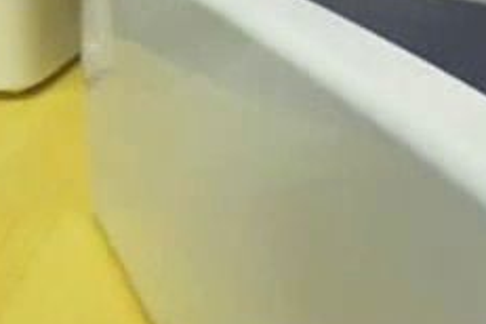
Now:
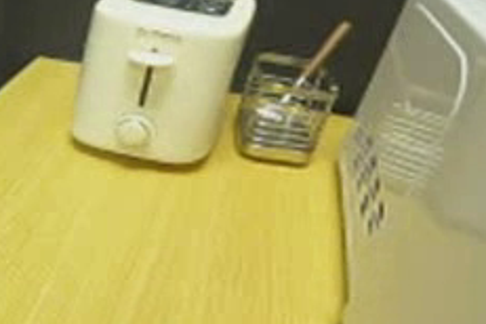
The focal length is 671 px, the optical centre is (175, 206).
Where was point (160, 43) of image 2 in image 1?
out of view
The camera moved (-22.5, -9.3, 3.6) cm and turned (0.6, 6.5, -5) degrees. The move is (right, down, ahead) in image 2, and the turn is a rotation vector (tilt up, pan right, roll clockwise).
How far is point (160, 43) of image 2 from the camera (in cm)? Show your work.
Match in image 1: out of view, so can't triangulate
Estimated depth: about 50.8 cm
